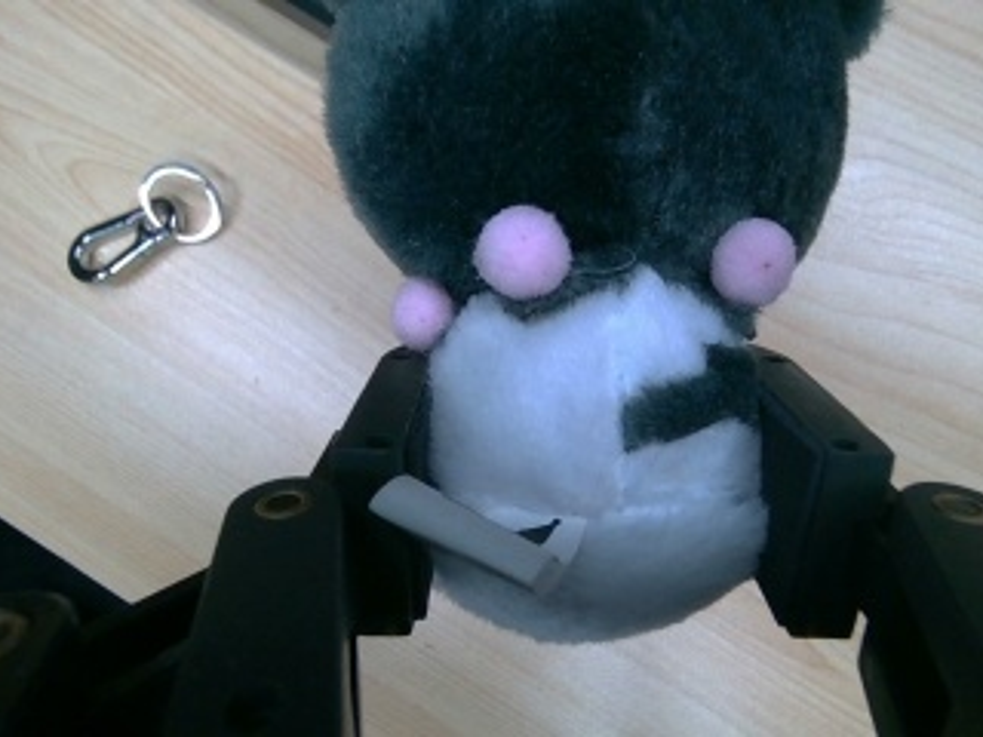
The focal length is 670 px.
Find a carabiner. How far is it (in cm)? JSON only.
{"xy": [152, 237], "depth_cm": 25.0}
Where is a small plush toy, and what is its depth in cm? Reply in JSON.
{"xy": [585, 145], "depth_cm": 6.6}
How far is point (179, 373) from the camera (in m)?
0.260
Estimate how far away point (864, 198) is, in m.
0.237
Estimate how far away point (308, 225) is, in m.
0.253
